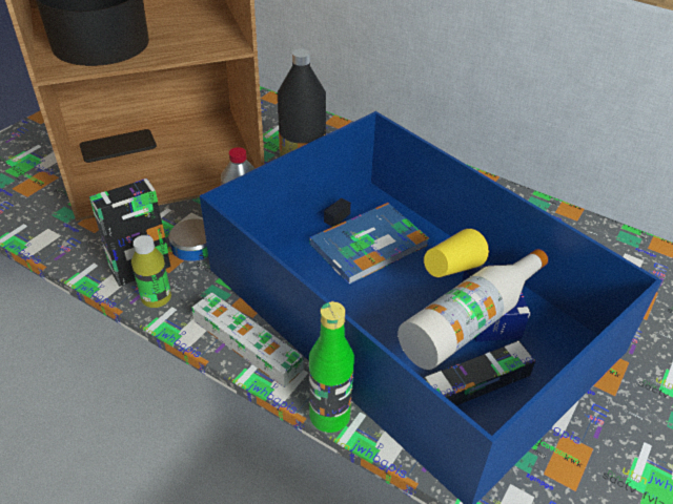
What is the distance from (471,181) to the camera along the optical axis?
46.62 inches

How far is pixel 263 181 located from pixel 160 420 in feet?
3.686

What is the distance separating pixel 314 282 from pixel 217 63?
601mm

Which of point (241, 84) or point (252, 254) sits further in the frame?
point (241, 84)

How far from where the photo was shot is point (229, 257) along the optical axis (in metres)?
1.127

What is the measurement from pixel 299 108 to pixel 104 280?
1.487 feet

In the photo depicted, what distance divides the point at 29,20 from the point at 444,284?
2.876ft

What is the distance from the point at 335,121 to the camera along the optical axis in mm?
1582

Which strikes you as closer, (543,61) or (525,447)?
(525,447)

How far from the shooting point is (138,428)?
6.585 feet

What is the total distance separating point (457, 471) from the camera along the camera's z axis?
88.1 cm

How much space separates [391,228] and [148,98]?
0.633 metres

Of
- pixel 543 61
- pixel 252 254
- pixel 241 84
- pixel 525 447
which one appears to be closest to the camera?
pixel 525 447

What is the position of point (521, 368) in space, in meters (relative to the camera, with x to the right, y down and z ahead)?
(0.281, 0.177, 1.029)

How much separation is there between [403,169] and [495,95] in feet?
0.786

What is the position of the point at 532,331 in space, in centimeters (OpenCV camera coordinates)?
(32.7, 13.3, 112.8)

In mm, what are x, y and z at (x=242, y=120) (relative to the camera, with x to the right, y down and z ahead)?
(-201, -283, 1464)

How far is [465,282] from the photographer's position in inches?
40.04

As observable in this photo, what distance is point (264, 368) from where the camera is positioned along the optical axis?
3.437ft

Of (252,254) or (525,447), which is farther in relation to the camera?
(252,254)

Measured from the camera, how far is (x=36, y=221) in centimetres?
130.6

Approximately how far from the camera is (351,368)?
0.908 meters

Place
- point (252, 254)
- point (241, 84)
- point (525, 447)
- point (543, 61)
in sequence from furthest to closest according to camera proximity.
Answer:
point (241, 84), point (543, 61), point (252, 254), point (525, 447)
